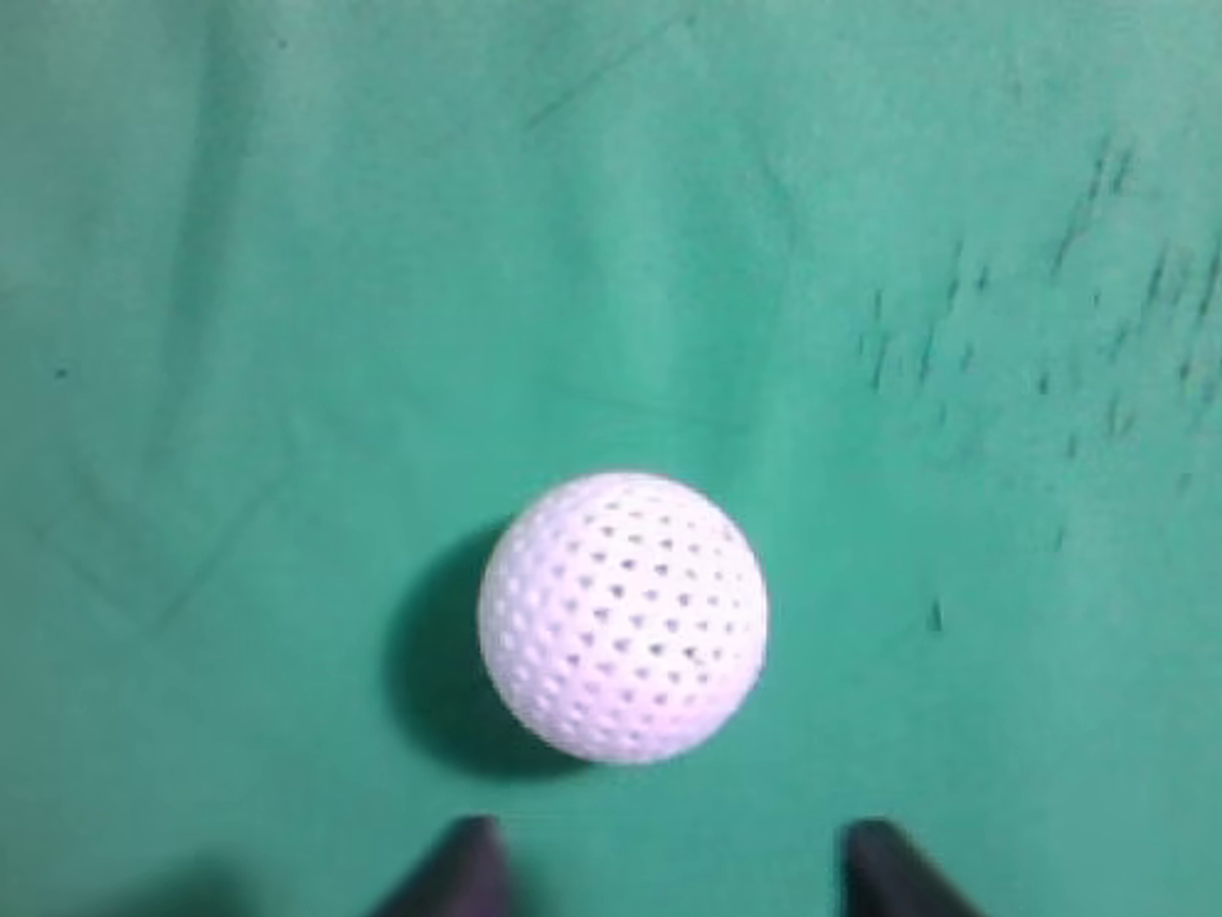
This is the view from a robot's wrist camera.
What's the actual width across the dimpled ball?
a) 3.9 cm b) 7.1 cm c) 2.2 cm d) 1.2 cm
a)
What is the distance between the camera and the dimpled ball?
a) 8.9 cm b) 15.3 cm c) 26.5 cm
b)
